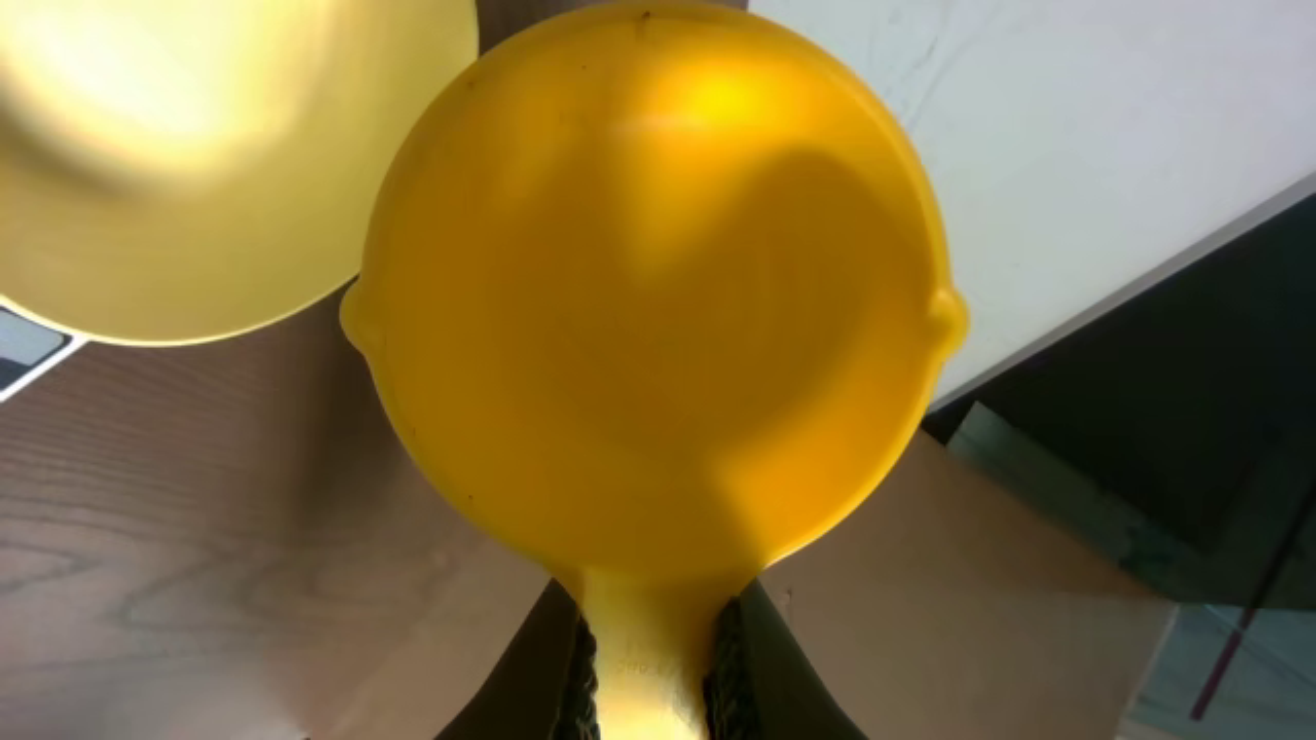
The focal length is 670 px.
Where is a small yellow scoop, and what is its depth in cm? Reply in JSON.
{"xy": [659, 309], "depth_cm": 10.0}
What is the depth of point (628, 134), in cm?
9.0
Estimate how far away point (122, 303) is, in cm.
15.3
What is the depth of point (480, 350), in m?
0.093
